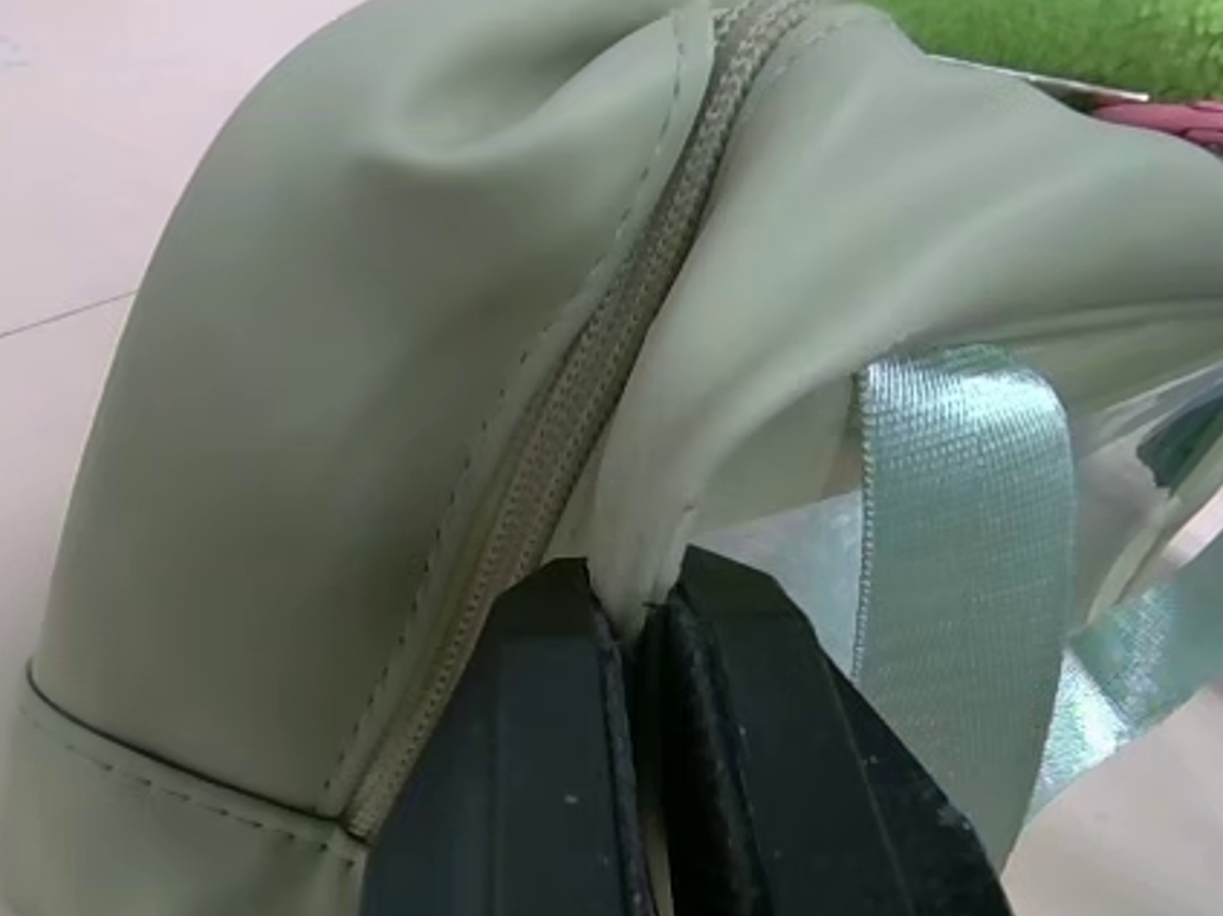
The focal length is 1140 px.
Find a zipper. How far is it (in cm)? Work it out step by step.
Position in the image: (568, 414)
Endpoints: (356, 832), (772, 0)
Span in pixels = √((772 − 356)² + (832 − 0)²) = 930 px
Real span ≈ 9.1 cm
Distance = focal length × real span / span in pixels = 1140 × 9.1 / 930 = 11.2 cm
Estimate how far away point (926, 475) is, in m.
0.10
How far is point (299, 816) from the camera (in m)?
0.12
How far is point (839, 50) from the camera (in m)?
0.11
